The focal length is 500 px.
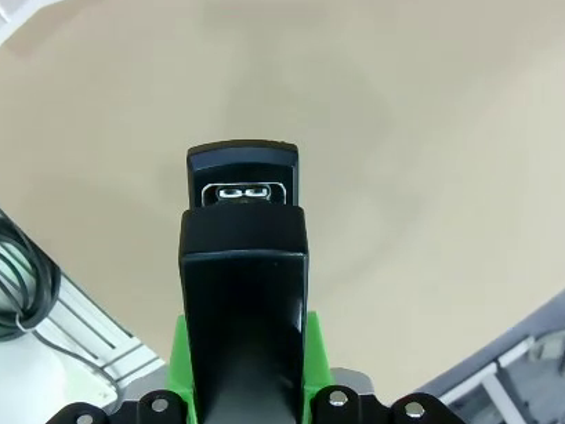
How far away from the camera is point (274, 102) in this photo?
1.114 feet

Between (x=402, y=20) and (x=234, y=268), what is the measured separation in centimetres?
29.0

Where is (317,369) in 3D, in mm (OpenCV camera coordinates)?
(9, 38, 118)

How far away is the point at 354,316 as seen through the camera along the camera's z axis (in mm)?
447

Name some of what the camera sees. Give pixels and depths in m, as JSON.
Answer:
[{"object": "stapler", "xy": [242, 321], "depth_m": 0.100}]

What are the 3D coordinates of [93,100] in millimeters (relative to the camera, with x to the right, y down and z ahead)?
(-126, -75, 314)

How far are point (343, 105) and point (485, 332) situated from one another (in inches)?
12.02

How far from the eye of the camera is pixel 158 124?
331mm

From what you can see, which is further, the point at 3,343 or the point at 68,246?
the point at 3,343

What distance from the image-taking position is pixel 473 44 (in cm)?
34.4

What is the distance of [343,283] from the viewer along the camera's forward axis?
0.426 metres

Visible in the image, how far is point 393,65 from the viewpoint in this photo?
342 millimetres

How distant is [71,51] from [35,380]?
0.404 meters

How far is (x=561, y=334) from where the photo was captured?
1.974 meters

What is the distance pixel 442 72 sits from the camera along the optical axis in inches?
13.81

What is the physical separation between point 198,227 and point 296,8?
25.6cm

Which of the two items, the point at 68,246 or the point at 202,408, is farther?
the point at 68,246

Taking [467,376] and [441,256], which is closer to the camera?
[441,256]
